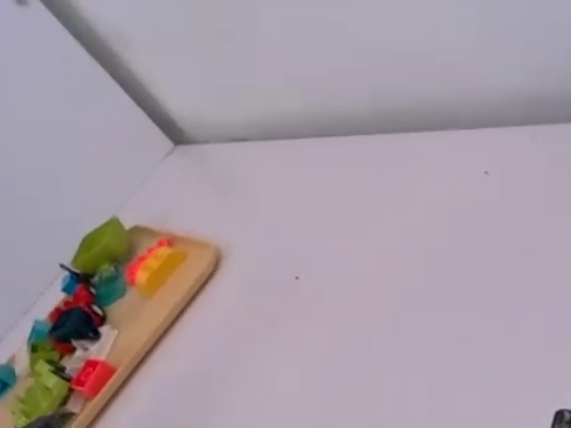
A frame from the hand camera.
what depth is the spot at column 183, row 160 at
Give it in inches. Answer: It's 34.0 in away.
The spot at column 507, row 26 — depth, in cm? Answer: Approximately 39.3 cm.
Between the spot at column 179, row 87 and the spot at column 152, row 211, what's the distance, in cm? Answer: Just about 18.6 cm.
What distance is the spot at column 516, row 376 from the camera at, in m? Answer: Looks like 0.275 m.
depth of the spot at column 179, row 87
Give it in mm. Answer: Somewhere near 808 mm.
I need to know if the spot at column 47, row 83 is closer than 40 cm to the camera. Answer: no
